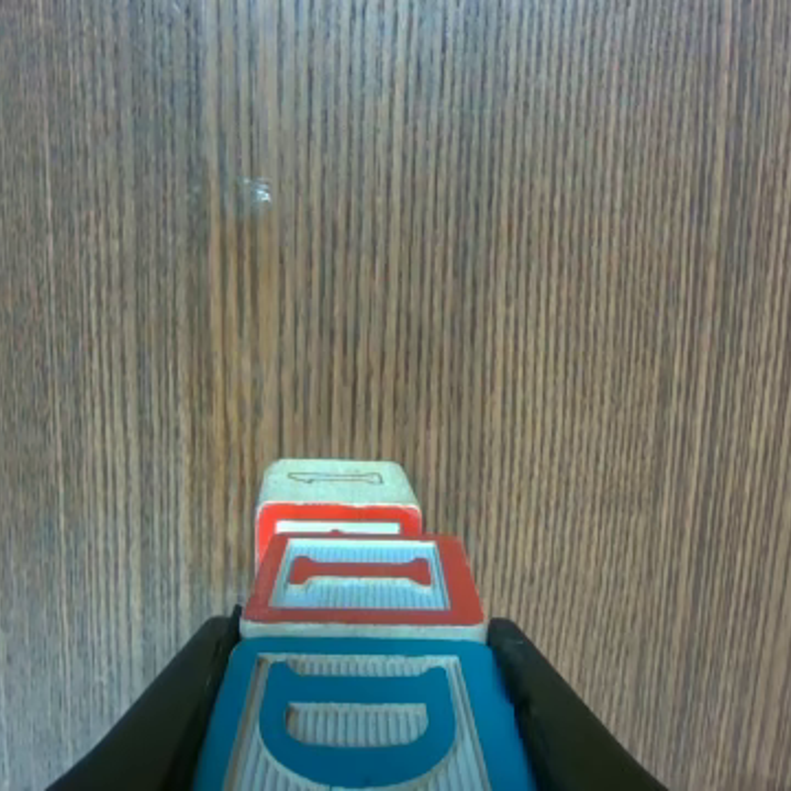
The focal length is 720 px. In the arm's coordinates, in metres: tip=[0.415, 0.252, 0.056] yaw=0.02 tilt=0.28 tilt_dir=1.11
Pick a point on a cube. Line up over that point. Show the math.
Cube: at (326, 495)
Spot straight below the gripper: (329, 498)
Offset right in the image: about -0.003 m
Offset up in the image: about 0.009 m
Image right, in the arm's axes = (cos(yaw), sin(yaw)) = (cos(0.02), sin(0.02)) = (1.000, 0.020)
Image up, in the arm's axes = (-sin(yaw), cos(yaw)) = (-0.020, 1.000)
Move = offset right * image right + offset up * image up = -0.003 * (1.000, 0.020) + 0.009 * (-0.020, 1.000) = (-0.003, 0.009) m
Target = tip + move = (0.415, 0.252) + (-0.003, 0.009) = (0.412, 0.261) m
Length of the move = sqrt((-0.003)^2 + 0.009^2) = 0.009 m
Lined up before moving (within 0.02 m)? 0.009 < 0.02, so yes
